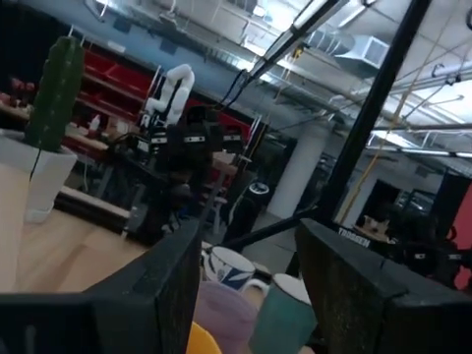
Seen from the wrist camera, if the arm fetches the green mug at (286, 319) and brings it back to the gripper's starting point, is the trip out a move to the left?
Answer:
no
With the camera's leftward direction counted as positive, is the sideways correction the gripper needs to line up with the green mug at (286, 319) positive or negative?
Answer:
negative
